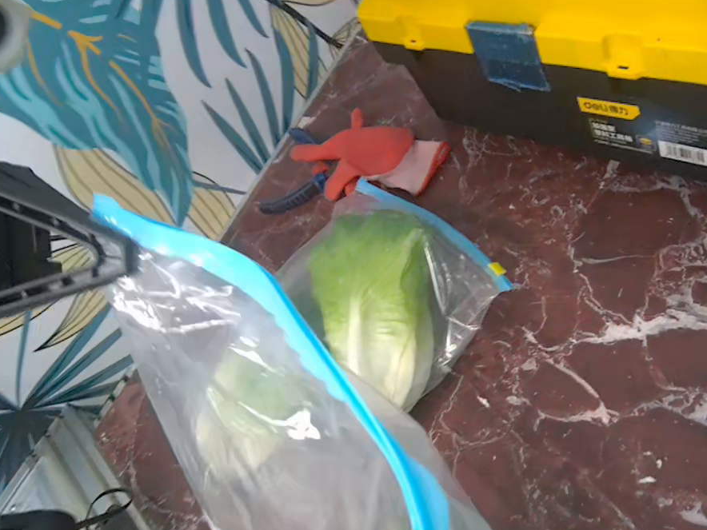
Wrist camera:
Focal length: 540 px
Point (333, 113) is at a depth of 78.1 cm.
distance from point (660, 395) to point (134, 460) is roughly 59.8 cm
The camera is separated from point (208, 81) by 81.3 cm.
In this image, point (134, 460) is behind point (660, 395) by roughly 30.8 cm.
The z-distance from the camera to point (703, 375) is 36.3 cm.
